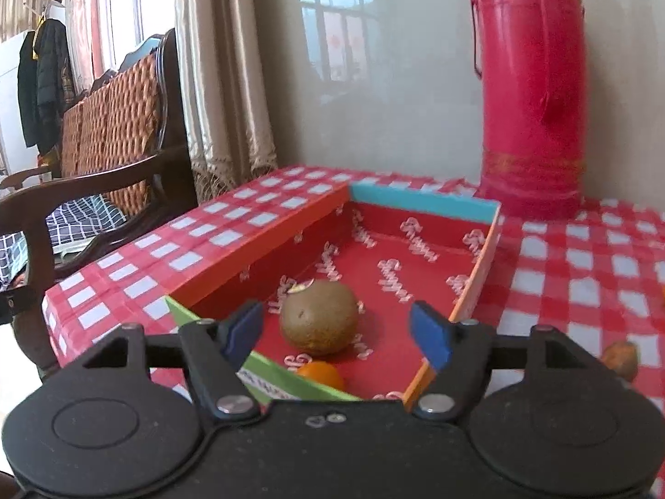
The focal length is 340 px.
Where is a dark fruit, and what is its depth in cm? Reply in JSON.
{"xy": [318, 315], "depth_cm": 21.2}
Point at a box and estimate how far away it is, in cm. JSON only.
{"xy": [400, 246], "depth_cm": 35.3}
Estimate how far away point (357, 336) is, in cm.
24.2
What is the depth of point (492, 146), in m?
0.393
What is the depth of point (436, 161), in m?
0.576
